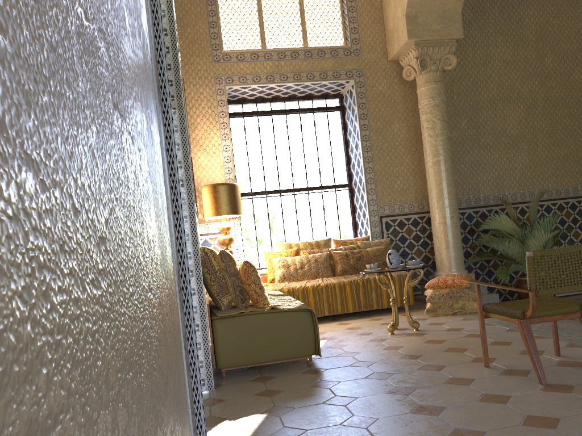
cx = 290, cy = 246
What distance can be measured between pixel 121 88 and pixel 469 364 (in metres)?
5.30

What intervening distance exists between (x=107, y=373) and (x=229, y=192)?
8.99m

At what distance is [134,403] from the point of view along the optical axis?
0.70 m

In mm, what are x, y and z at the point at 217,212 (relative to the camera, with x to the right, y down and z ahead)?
(-1370, -624, 9364)

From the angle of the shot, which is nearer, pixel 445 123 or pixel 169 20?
pixel 169 20

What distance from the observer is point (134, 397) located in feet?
2.32

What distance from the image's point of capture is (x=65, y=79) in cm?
51

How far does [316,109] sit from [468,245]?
15.4 feet

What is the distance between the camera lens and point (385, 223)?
1107 cm

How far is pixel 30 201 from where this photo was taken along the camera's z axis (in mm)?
365

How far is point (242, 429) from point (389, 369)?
2062 mm

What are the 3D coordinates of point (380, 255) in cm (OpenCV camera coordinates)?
(182, 20, 1024)

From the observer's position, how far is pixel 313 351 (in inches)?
239

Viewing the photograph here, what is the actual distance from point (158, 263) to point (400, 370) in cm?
471

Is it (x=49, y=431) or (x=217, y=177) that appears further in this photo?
(x=217, y=177)

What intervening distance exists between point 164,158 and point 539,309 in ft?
13.7

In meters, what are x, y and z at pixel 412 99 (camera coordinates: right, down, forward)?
(2.71, -3.28, 11.22)

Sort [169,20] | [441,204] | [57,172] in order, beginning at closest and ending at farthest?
1. [57,172]
2. [169,20]
3. [441,204]

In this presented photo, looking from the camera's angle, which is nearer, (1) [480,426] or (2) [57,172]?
(2) [57,172]

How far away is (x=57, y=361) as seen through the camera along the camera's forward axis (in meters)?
0.39

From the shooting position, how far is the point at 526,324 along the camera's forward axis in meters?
4.70

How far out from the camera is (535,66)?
1175 centimetres

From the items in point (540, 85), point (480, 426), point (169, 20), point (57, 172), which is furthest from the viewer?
point (540, 85)
